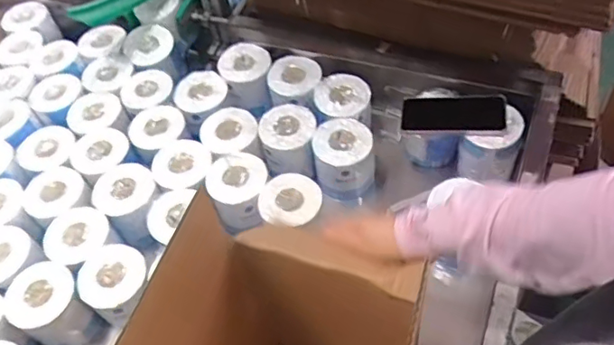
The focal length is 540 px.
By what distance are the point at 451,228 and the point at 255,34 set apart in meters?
0.667

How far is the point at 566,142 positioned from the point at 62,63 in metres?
1.042

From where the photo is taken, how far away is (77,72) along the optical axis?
1077 mm

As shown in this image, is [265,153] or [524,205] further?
[265,153]

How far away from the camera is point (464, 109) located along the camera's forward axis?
3.149ft

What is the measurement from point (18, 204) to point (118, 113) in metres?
0.240

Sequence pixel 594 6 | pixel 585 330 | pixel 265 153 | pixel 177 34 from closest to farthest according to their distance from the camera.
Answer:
pixel 585 330, pixel 594 6, pixel 265 153, pixel 177 34

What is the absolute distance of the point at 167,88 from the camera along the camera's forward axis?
1.035 m

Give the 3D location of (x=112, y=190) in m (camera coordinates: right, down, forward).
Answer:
(-0.319, 0.029, 0.892)

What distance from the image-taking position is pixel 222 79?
1020 mm

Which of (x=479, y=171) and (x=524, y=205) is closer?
(x=524, y=205)

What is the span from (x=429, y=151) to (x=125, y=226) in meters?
0.546

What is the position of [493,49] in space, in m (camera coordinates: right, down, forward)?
(0.316, -0.209, 0.920)

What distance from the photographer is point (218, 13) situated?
1.135 metres

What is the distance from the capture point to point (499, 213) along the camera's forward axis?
1.589 ft

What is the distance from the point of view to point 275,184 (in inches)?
34.39

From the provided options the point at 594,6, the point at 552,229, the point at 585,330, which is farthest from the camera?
the point at 594,6

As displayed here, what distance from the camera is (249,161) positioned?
898mm

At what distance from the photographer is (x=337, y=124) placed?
3.080 ft

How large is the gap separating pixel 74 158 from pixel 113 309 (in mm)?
299

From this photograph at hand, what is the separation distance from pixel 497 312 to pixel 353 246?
0.692ft

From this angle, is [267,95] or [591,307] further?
[267,95]

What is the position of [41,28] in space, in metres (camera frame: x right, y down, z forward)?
(-0.569, -0.308, 1.163)
